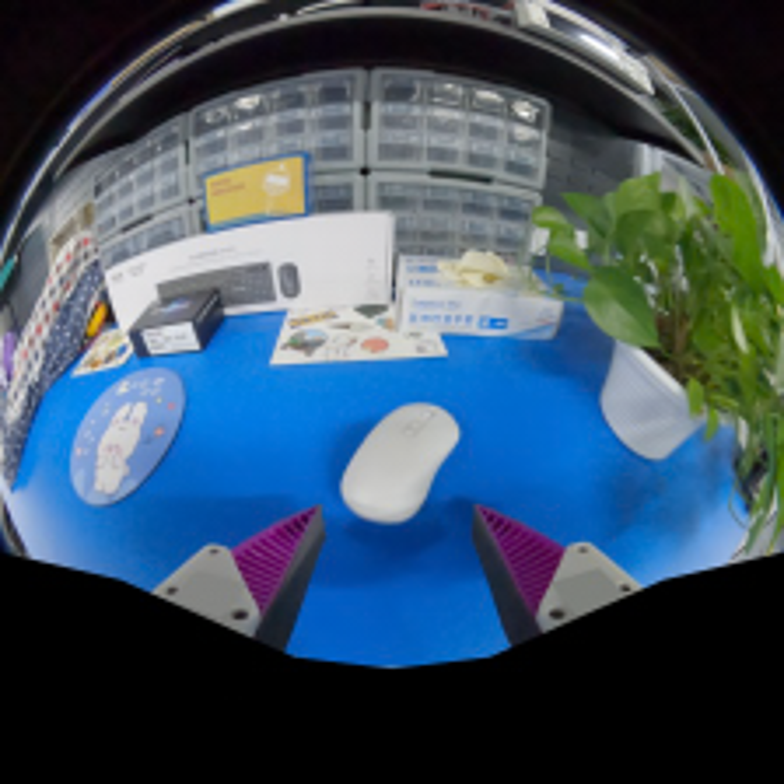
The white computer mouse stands 30 millimeters high.
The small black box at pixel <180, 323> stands 54 millimeters high.
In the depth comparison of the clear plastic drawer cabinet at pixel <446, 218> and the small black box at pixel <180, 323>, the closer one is the small black box.
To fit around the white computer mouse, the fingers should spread 60 millimeters.
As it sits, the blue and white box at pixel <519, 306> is 70 millimeters tall.
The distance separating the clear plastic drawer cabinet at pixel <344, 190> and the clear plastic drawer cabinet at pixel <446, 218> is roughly 158 millimeters.
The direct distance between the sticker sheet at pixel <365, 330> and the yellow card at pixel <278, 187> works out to 228 millimeters.
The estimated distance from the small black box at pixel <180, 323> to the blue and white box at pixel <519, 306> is 442 millimeters.
